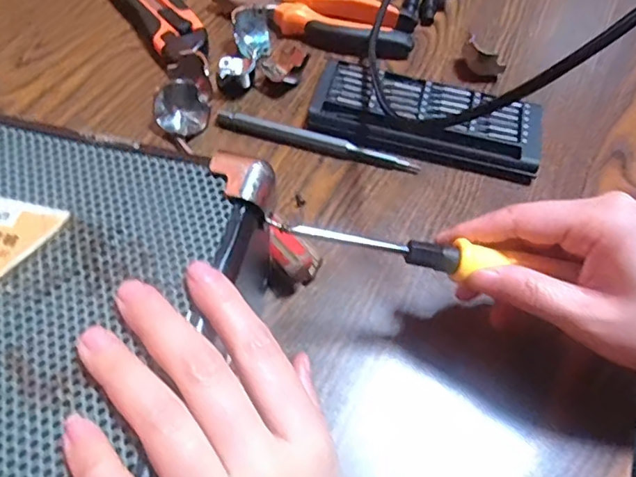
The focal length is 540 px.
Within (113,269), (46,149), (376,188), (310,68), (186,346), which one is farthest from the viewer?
(310,68)

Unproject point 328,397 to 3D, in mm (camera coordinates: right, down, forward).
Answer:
(6, 82, 281)

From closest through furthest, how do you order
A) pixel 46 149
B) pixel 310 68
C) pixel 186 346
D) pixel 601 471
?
1. pixel 186 346
2. pixel 46 149
3. pixel 601 471
4. pixel 310 68

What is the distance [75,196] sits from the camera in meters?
0.220

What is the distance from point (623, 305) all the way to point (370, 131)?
197 millimetres

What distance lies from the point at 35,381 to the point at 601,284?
22.2 centimetres

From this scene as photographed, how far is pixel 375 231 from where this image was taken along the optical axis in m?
0.338

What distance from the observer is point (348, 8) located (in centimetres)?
42.3

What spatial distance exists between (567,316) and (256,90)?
0.849 ft

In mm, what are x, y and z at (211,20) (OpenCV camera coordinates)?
(-84, -173, 430)

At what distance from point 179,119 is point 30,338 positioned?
0.213 m

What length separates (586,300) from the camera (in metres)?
0.228

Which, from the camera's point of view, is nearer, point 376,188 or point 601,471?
point 601,471

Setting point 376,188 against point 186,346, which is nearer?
point 186,346

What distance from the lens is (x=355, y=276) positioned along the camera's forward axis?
31.7 centimetres

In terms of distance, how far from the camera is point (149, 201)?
22.1 cm

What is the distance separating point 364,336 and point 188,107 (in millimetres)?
194

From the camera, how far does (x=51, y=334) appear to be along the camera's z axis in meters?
0.189

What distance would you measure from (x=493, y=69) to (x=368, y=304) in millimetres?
216

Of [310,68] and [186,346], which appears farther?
[310,68]

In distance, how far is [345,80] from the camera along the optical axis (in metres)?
0.385

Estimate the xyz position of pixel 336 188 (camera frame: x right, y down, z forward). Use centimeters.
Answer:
(1.2, -3.2, 34.7)

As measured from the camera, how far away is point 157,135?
362 mm
